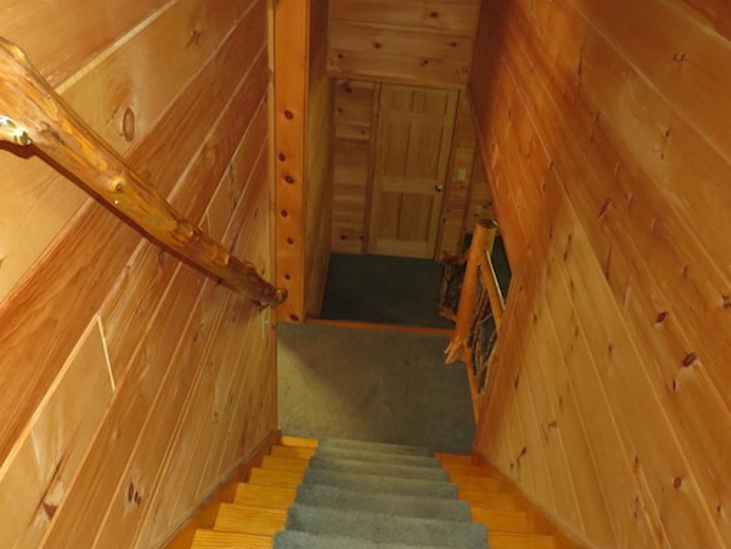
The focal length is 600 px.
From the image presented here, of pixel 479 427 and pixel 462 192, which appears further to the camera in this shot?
pixel 462 192

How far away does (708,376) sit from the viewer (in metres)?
1.11

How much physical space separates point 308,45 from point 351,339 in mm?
2338

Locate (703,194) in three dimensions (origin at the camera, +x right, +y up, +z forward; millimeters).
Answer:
(658, 156, 1187)

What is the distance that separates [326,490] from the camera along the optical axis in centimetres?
259

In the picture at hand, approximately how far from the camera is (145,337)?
1.27m

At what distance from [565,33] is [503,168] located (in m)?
1.06

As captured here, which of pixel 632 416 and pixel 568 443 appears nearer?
pixel 632 416

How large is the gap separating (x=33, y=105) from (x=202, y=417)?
4.55ft

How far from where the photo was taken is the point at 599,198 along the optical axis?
1765 millimetres

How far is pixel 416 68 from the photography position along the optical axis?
197 inches

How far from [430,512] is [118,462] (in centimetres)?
165

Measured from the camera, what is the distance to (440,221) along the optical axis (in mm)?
6951

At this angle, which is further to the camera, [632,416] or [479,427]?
[479,427]

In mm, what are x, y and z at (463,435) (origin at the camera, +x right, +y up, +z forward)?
(696, -1141, 4241)

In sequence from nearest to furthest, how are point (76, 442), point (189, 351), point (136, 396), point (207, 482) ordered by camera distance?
1. point (76, 442)
2. point (136, 396)
3. point (189, 351)
4. point (207, 482)

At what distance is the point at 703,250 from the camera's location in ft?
3.84

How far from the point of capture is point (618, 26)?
1750mm

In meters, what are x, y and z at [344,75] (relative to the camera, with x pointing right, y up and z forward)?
(-0.18, 1.67, 5.08)

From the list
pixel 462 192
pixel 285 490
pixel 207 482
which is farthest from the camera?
pixel 462 192

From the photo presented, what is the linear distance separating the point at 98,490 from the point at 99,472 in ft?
0.12

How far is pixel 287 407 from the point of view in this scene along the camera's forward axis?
437 centimetres

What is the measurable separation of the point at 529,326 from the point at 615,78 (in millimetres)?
1110
